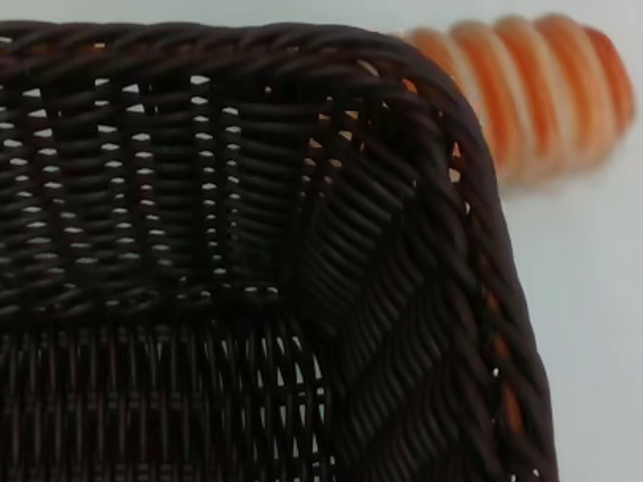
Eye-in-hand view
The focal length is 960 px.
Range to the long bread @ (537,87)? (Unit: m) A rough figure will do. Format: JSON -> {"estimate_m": 0.34}
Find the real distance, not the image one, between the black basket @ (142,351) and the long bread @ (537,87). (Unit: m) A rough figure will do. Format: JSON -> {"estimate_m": 0.16}
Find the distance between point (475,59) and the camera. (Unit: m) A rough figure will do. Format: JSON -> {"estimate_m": 0.34}
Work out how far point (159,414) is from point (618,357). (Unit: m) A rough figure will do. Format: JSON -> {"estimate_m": 0.16}
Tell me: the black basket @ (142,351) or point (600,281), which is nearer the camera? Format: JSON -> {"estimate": "black basket @ (142,351)"}
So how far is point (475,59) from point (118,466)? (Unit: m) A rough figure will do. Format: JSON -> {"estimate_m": 0.18}
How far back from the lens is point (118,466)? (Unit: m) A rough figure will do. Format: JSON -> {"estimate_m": 0.29}
